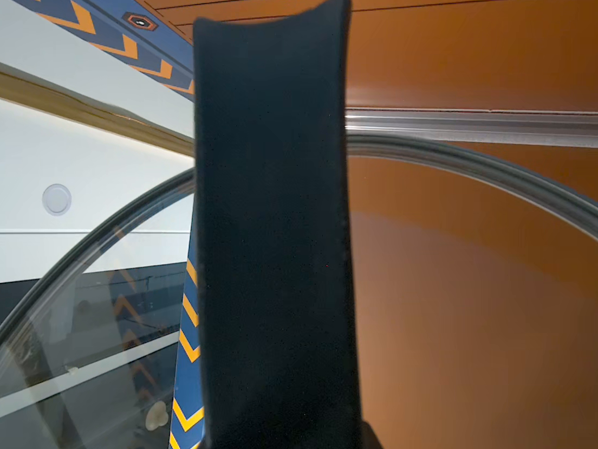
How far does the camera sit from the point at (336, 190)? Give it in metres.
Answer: 0.077 metres
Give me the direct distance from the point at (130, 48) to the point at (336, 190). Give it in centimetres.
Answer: 63.5 centimetres
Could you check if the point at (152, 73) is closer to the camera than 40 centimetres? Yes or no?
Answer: No
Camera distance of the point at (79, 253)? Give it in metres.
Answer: 0.191 metres
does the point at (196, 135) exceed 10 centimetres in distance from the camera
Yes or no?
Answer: No
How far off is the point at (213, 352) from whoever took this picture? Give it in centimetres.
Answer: 7.6 centimetres
